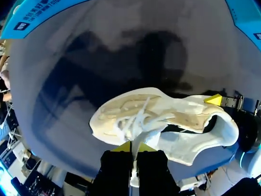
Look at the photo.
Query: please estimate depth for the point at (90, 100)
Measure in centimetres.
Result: 21.6 cm
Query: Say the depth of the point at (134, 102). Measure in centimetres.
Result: 15.5 cm
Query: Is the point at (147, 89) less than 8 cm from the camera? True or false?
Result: false
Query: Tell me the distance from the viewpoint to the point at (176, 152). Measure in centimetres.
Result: 15.1 cm
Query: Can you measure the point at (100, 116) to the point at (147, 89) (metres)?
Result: 0.098 m
